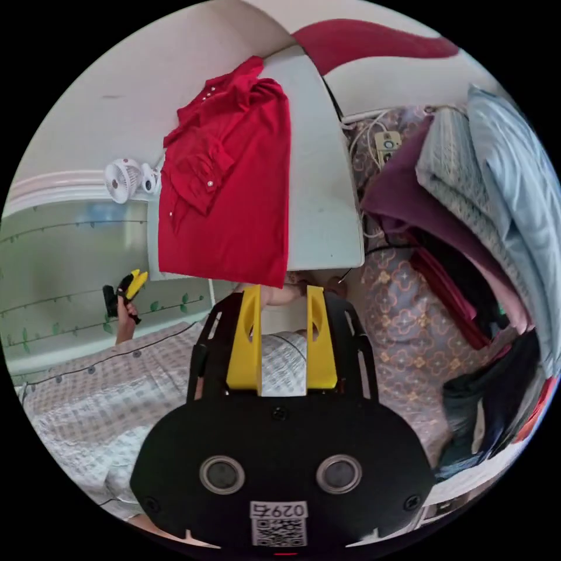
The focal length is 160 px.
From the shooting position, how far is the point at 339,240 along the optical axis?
181mm

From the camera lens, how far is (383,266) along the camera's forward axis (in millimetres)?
363

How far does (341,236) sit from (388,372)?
0.444 meters

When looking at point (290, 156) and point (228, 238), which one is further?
point (228, 238)

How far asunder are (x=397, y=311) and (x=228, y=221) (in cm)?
43.4

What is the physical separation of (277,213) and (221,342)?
19.6 centimetres

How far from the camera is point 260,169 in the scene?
0.225 meters

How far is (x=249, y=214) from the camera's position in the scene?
9.69 inches

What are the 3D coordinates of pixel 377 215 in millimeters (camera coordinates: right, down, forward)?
(93, -68, 139)

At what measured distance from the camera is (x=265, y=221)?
0.233 m

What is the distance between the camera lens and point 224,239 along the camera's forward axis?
284mm

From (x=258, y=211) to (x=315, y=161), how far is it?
112 mm

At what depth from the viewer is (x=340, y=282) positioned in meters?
0.924

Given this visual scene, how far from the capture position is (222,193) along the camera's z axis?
27.0 cm

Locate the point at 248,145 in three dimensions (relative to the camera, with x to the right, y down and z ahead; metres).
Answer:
(-0.062, -0.251, 0.231)

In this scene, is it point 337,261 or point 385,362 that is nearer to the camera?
point 337,261

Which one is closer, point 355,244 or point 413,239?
point 355,244

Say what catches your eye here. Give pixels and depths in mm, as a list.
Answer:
- red shirt [228,181]: 261 mm
